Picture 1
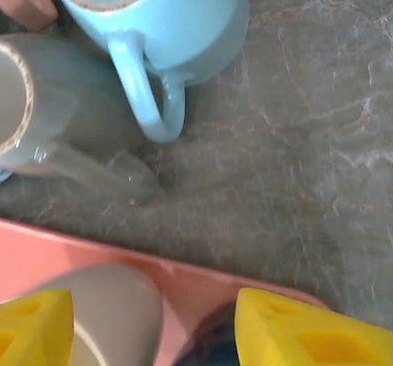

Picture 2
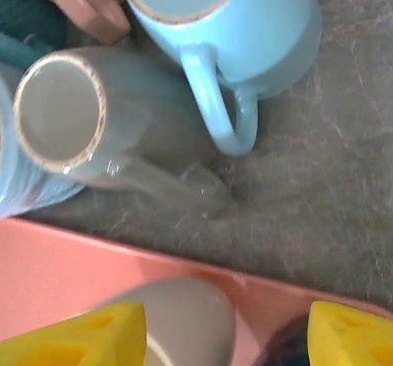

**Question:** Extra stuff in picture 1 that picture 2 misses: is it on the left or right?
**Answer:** Right.

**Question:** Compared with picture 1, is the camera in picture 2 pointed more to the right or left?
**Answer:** Left.

